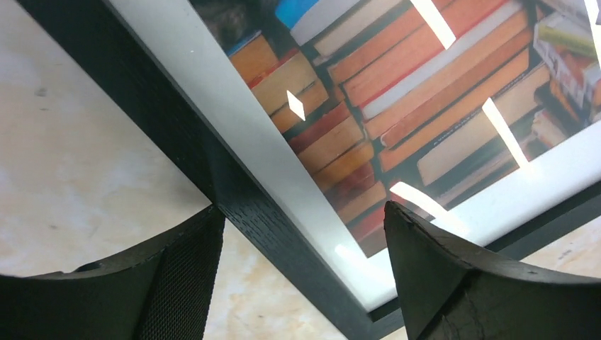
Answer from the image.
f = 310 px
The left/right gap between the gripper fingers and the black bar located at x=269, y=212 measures 0.7 inches to the left.
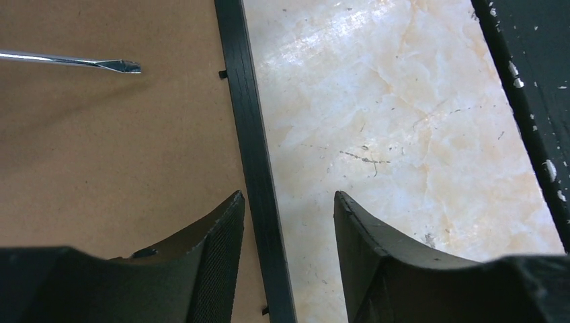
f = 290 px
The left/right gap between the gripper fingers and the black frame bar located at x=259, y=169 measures 0.7 inches to the left.
